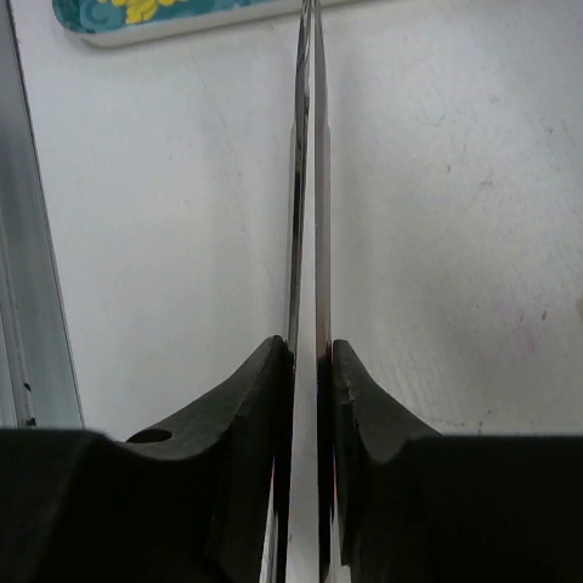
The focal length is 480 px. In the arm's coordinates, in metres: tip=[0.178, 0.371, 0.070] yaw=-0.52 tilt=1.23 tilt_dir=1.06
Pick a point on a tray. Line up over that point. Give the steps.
Tray: pixel (106, 23)
Spot straight below the gripper: (315, 380)
Offset right in the picture ≈ -0.116 m
Offset up in the picture ≈ 0.192 m
Picture right, in the arm's axes = (cos(yaw), sin(yaw)) = (cos(-0.52), sin(-0.52)) = (0.868, -0.497)
Picture up, in the arm's axes = (-sin(yaw), cos(yaw)) = (0.497, 0.868)
Move = offset right · picture right + offset up · picture up = -0.116 · (0.868, -0.497) + 0.192 · (0.497, 0.868) = (-0.005, 0.224) m
Target = tip + move = (0.178, 0.371) + (-0.005, 0.224) = (0.173, 0.595) m
Length of the move = √((-0.005)² + 0.224²) = 0.224 m
Lined up to begin with (within 0.02 m)? 0.224 ≥ 0.02, so no
